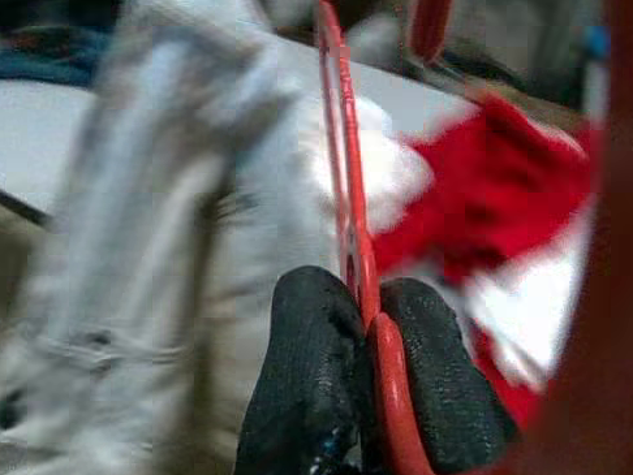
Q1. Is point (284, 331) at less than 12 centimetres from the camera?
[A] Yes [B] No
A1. [A]

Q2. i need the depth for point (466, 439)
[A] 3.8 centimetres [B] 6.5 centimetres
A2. [B]

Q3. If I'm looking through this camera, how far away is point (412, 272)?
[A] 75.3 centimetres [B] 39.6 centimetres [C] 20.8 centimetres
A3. [B]

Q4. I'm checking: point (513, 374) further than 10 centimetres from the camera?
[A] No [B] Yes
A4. [B]

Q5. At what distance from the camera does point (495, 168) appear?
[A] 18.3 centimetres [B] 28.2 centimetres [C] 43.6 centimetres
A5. [C]

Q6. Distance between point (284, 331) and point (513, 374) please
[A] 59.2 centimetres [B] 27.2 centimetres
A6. [B]

